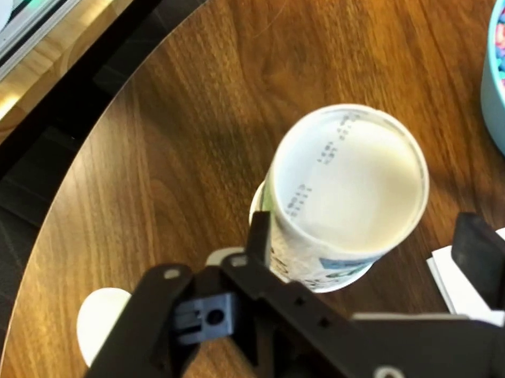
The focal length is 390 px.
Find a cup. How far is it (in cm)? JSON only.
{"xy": [342, 192], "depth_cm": 14.8}
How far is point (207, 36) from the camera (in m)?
0.287
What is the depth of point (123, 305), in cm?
22.9
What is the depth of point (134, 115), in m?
0.269
